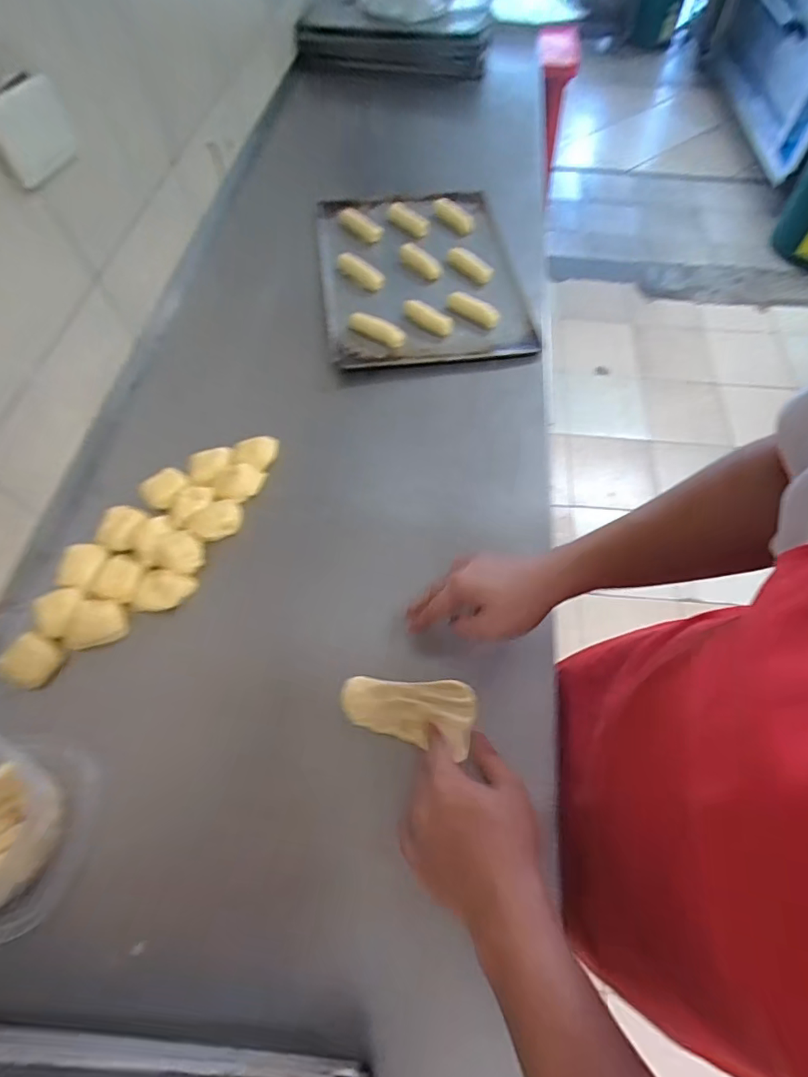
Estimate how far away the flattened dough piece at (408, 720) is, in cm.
52.3
